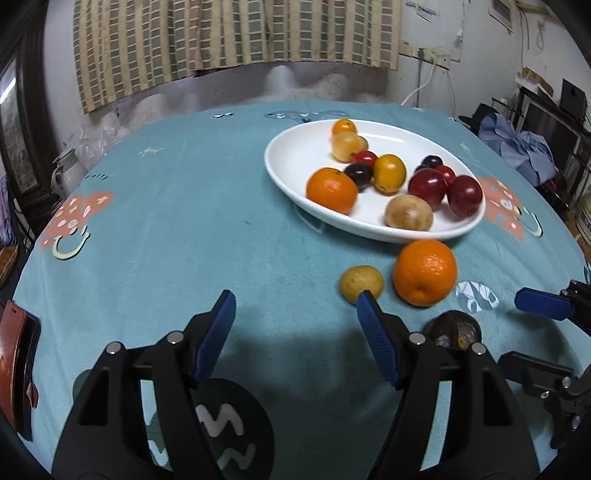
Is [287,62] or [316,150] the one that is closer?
[316,150]

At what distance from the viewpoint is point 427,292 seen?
121mm

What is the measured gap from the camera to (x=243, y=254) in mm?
174

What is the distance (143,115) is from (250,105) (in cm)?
73.6

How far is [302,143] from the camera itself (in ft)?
0.928

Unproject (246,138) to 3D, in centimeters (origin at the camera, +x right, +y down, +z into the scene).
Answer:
(-7.5, -14.9, 32.5)

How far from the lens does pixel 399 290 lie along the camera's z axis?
13.7 cm

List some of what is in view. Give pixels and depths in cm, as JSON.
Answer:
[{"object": "worktop", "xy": [185, 229], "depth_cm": 19.2}]

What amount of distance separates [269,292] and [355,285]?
5.8cm

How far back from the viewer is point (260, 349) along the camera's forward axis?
12.3 cm

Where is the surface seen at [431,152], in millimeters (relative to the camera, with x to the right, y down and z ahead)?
(198, -119, 273)

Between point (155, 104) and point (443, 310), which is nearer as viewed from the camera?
point (443, 310)

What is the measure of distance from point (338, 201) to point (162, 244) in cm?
15.7

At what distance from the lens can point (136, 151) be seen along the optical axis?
0.332 metres

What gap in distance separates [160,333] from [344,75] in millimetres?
1083

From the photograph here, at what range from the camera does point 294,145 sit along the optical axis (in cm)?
27.4

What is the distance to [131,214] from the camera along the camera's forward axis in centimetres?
20.7

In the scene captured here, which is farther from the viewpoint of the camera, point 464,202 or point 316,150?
point 316,150
